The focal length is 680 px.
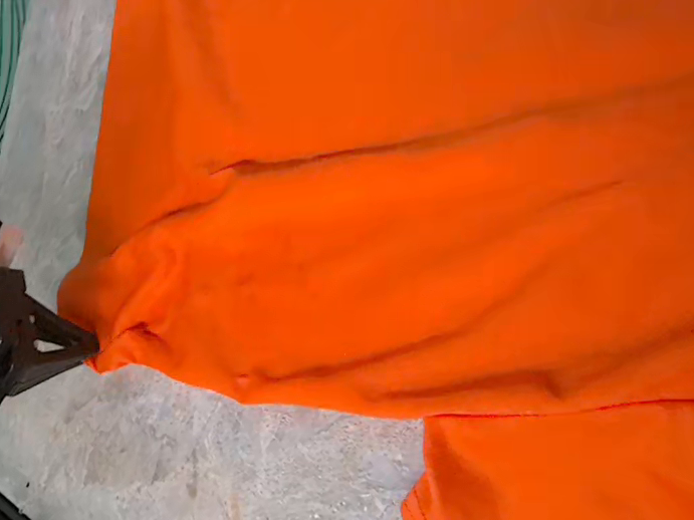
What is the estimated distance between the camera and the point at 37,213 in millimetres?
627

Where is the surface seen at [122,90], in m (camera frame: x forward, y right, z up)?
(0.547, -0.187, 0.134)

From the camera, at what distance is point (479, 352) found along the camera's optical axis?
334mm

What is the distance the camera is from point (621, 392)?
0.297 metres

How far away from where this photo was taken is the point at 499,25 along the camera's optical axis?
0.354 m

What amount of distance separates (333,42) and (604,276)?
19.1 cm

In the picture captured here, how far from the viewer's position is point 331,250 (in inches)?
15.38

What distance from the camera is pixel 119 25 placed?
0.564 m

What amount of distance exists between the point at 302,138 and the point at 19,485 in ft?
1.312

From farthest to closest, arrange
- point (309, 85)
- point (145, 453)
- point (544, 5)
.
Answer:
point (145, 453)
point (309, 85)
point (544, 5)

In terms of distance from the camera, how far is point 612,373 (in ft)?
0.987

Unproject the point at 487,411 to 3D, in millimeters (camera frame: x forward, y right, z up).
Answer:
(322, 56, -62)

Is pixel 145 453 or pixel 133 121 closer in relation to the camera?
pixel 145 453

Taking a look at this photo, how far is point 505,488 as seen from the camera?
1.034ft

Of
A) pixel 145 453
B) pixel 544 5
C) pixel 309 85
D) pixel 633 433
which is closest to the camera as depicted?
pixel 633 433

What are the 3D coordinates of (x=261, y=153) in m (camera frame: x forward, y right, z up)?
(0.432, -0.055, 0.063)

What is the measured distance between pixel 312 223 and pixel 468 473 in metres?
0.150

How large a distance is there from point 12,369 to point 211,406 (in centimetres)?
15.4

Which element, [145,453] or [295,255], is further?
[145,453]

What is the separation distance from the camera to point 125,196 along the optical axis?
0.523 meters

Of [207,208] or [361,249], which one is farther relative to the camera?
[207,208]

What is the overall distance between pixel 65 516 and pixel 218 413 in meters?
0.198

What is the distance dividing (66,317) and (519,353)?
0.360 metres
